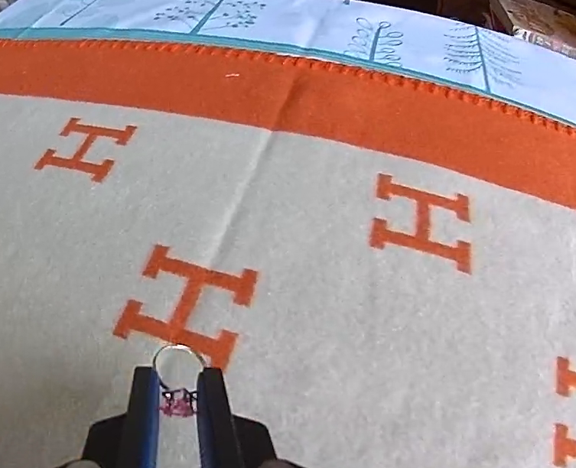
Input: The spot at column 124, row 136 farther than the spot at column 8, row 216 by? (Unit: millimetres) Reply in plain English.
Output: With the spot at column 8, row 216 set to zero depth, the spot at column 124, row 136 sits at 37 mm.
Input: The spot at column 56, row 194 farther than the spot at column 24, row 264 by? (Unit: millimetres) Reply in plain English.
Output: With the spot at column 24, row 264 set to zero depth, the spot at column 56, row 194 sits at 27 mm.
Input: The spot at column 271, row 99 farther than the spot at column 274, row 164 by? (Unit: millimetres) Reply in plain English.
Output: With the spot at column 274, row 164 set to zero depth, the spot at column 271, row 99 sits at 35 mm.
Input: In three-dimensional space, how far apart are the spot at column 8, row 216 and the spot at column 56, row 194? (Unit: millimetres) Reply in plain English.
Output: The spot at column 8, row 216 and the spot at column 56, row 194 sit about 26 mm from each other.
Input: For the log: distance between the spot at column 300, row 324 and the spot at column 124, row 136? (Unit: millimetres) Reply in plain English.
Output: In the real scene, the spot at column 300, row 324 and the spot at column 124, row 136 are separated by 141 mm, point to point.
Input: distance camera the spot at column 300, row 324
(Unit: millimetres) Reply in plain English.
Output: The range from the camera to the spot at column 300, row 324 is 169 mm.
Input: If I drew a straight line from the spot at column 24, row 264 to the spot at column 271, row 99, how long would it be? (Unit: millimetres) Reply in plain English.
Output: Measured in 3D, the distance from the spot at column 24, row 264 to the spot at column 271, row 99 is 159 mm.
